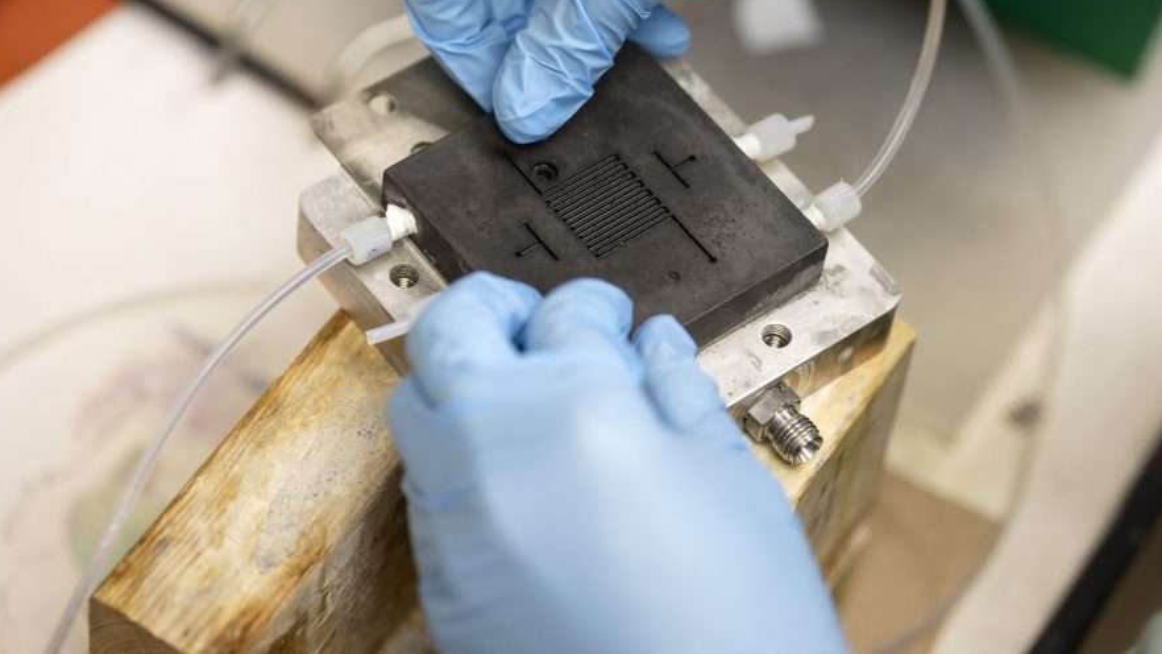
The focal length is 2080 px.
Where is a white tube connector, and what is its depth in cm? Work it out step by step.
Position in the image: (774, 136)
Endpoints: (741, 149), (813, 119)
Size in the image = √((813 − 741)² + (149 − 119)²) = 78 px
Actual size ≈ 1.8 cm
Depth = focal length × actual size / size in the image = 2080 × 1.8 / 78 = 48.0 cm
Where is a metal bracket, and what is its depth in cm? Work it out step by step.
Position in the image: (409, 277)
Endpoints: (308, 187), (883, 335)
Size in the image = √((883 − 308)² + (335 − 187)²) = 594 px
Actual size ≈ 13.3 cm
Depth = focal length × actual size / size in the image = 2080 × 13.3 / 594 = 46.6 cm
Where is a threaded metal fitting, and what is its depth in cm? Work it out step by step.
Position in the image: (783, 425)
Endpoints: (756, 397), (812, 456)
Size in the image = √((812 − 756)² + (456 − 397)²) = 81 px
Actual size ≈ 1.8 cm
Depth = focal length × actual size / size in the image = 2080 × 1.8 / 81 = 46.2 cm
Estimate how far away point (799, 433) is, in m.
0.451
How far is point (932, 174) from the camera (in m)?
0.686
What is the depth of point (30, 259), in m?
0.616
